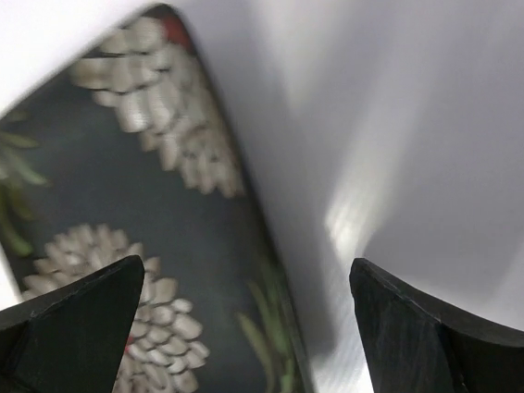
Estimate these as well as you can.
**Give me the fingertip distance to the dark floral plate at (114, 164). Reply in plain English.**
Around 8.3cm to the dark floral plate at (114, 164).

